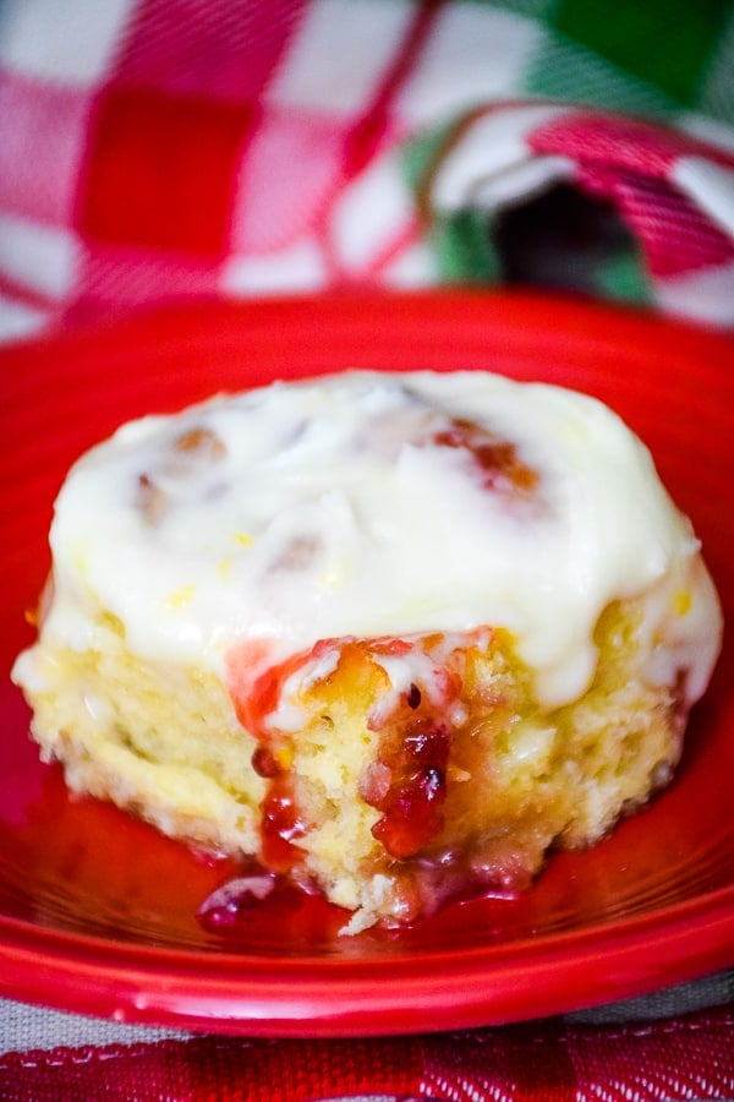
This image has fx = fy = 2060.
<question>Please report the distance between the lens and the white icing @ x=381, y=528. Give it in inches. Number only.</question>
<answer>9.9</answer>
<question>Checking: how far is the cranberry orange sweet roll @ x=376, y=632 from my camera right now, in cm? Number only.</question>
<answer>24.2</answer>
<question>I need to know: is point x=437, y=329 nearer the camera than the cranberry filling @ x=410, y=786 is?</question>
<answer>No.</answer>
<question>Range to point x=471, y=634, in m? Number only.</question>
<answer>0.242</answer>
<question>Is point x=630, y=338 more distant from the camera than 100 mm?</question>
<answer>Yes.</answer>
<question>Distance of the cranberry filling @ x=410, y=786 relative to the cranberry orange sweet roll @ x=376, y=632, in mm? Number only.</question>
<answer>19</answer>
